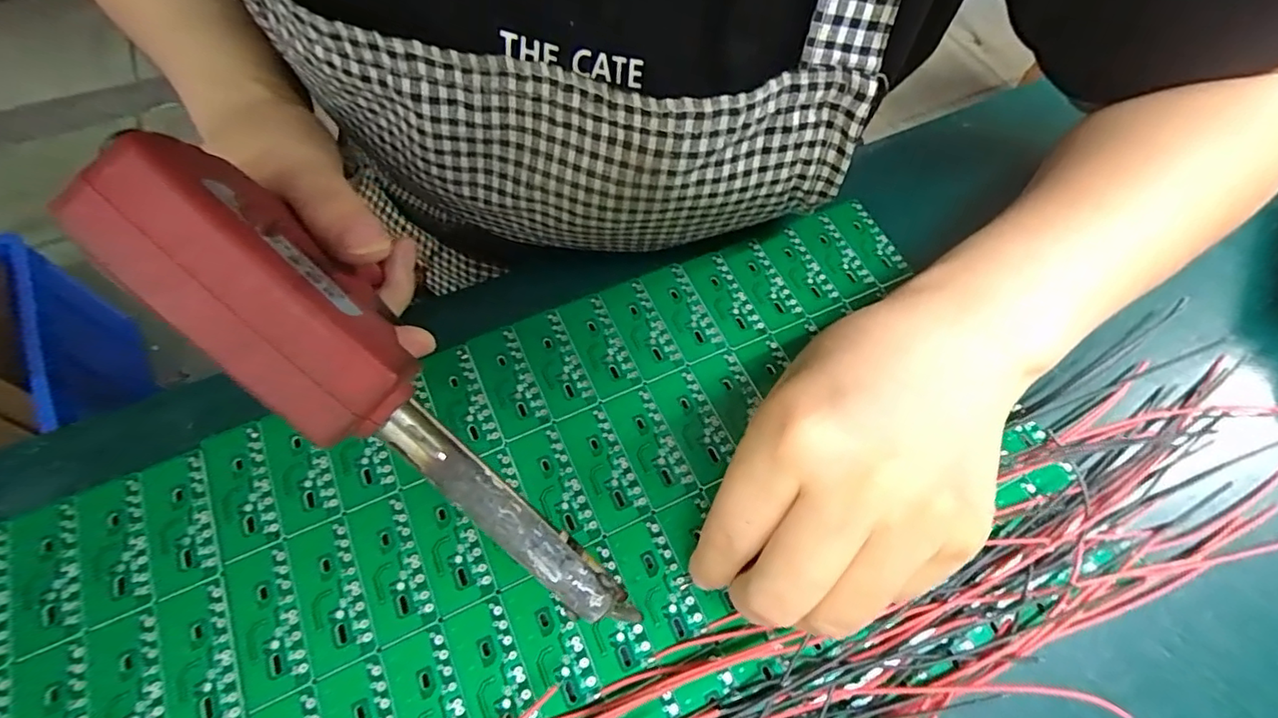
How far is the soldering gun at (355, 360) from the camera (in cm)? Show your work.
Opposite edges: (93, 158), (640, 614)
Actual size: about 19.7 cm
Size in the image = sqrt((640 - 93)^2 + (614 - 158)^2) = 712 px
Focal length: about 550 px
Distance from the camera = focal length * actual size / size in the image = 550 * 19.7 / 712 = 15.2 cm
